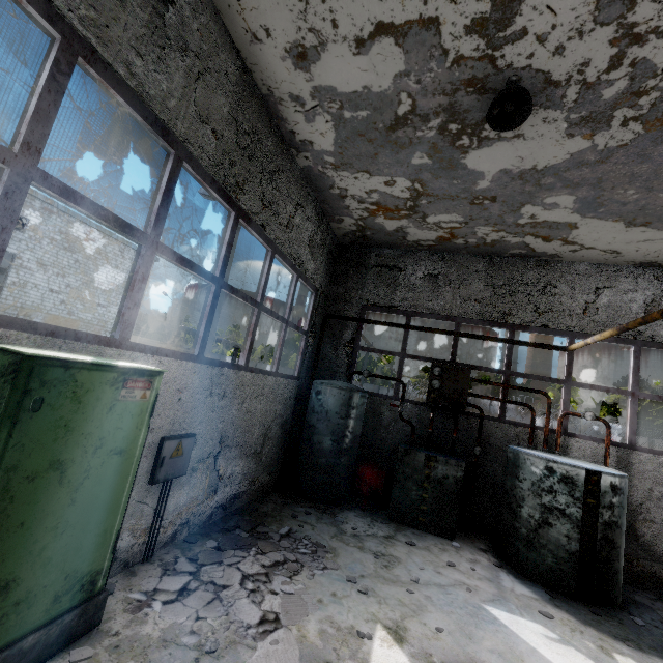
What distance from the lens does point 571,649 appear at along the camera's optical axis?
428 centimetres

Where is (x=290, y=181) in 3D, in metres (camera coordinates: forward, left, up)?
(6.55, 0.81, 2.96)

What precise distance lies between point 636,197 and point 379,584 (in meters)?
7.67

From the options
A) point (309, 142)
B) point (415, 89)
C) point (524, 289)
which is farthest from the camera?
point (524, 289)

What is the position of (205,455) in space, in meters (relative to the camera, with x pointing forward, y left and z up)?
(5.23, 1.99, -1.95)

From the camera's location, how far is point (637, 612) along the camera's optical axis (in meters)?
5.56

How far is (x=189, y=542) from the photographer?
4.90 meters

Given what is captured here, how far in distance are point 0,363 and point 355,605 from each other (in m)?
4.65

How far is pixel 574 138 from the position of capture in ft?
16.0

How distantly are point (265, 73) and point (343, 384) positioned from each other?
20.0 ft

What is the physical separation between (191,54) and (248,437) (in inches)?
232

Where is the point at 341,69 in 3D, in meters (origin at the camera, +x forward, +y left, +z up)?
(4.56, -0.14, 3.60)

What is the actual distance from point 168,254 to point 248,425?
12.0 feet

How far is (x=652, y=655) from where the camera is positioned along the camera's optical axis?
449 centimetres

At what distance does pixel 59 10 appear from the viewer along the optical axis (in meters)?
2.60

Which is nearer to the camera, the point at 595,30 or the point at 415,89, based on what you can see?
the point at 595,30

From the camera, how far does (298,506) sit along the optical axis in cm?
718

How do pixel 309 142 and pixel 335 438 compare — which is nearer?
pixel 309 142

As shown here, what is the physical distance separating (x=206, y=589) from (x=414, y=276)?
8113 millimetres

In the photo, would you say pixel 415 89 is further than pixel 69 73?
Yes

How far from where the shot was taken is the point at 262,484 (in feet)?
24.3

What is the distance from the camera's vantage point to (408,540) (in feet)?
21.6

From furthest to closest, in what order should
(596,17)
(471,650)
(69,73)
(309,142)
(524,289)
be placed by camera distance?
(524,289)
(309,142)
(471,650)
(596,17)
(69,73)
